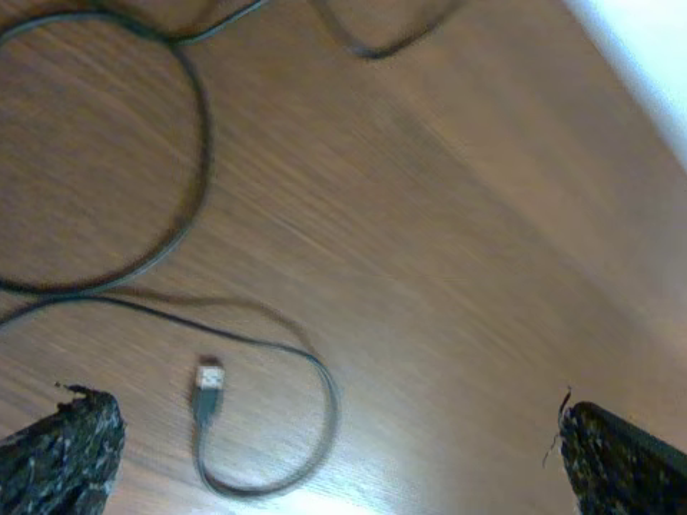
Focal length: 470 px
### Point <417, 394> is how far from the camera in inches? Format: JSON
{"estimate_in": 13.0}

### At what distance from the camera does point <166, 93> appear in inches? Format: JSON
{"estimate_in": 9.3}

### Give the depth of point <148, 474> relative to the camera. Answer in inches. Format: JSON
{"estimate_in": 10.5}

### Range to point <331, 322> in inches? Format: JSON
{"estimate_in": 11.6}

### Need to know if point <447, 82> is further from the camera than point <115, 447>. Format: JSON
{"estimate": true}

### How far does the camera sit from point <30, 219> in inches? Format: JSON
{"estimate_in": 8.8}

